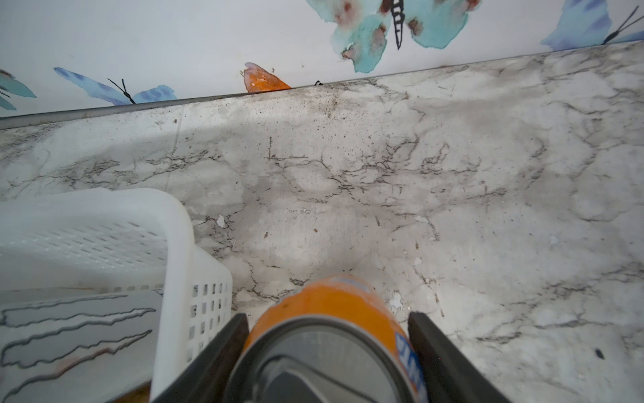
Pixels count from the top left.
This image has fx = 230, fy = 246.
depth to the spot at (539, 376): 15.4 centimeters
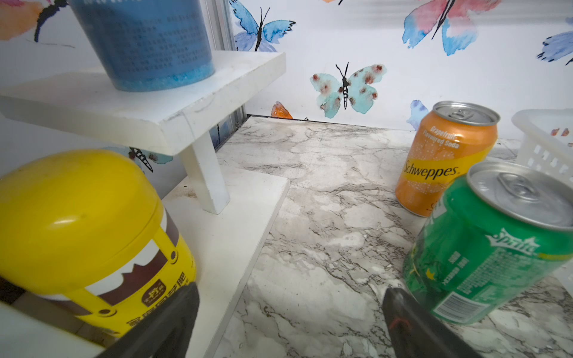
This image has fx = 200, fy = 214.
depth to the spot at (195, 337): 15.3 centimeters
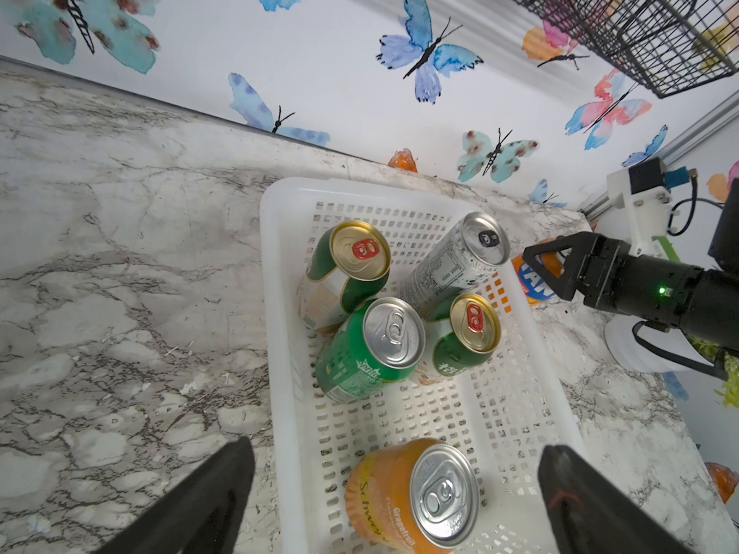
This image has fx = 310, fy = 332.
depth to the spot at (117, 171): 34.1 centimeters
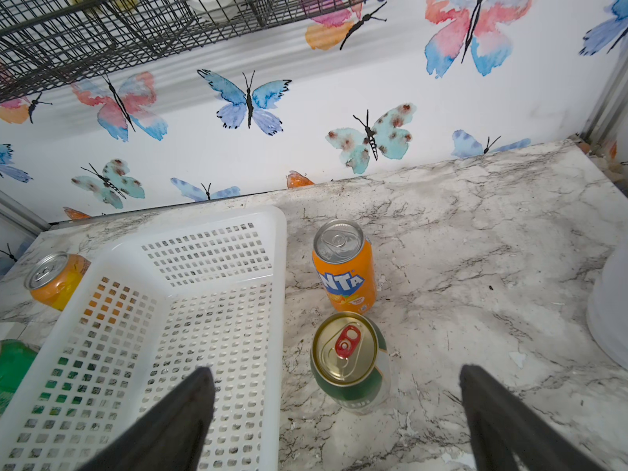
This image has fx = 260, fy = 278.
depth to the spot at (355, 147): 47.0 centimeters
